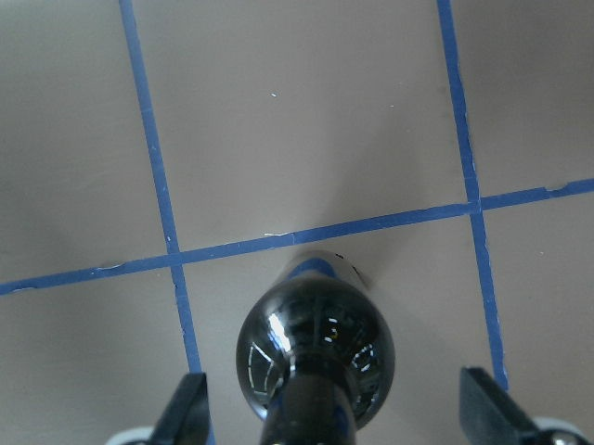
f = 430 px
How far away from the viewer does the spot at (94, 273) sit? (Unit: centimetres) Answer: Approx. 35.6 centimetres
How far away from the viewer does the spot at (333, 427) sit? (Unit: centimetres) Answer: Approx. 11.9 centimetres
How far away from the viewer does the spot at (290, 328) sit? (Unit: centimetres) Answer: Approx. 18.1 centimetres
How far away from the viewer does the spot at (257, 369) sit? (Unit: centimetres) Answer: Approx. 18.3 centimetres
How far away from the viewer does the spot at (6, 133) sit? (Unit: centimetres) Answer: Approx. 35.4 centimetres
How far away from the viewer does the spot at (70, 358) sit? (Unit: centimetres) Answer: Approx. 36.2 centimetres
